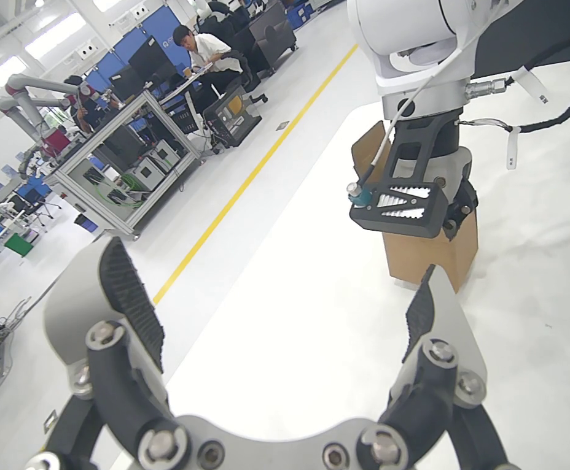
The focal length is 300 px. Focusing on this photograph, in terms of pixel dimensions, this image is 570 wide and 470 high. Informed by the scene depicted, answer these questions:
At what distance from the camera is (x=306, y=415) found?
33.8cm

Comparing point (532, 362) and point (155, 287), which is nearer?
point (532, 362)

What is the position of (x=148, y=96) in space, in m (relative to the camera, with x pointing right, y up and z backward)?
(-1.346, 1.380, -2.881)

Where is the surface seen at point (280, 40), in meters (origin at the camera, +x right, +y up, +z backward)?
(-0.066, 2.778, -4.264)

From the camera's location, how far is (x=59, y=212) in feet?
21.470

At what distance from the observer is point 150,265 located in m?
2.375

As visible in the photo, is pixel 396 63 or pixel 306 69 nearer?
pixel 396 63

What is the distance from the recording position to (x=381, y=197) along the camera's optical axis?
245 millimetres

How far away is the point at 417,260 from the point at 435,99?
167 millimetres

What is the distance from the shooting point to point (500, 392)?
0.260 m

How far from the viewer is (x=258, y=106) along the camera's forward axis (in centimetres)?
367.2

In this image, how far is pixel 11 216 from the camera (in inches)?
228.20

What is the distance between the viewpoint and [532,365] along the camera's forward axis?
0.260m

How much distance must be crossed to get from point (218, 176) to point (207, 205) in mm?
439

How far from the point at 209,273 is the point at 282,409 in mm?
1578

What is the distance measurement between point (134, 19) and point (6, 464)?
771.4cm

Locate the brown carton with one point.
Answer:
(426, 258)

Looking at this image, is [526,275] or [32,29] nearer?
[526,275]
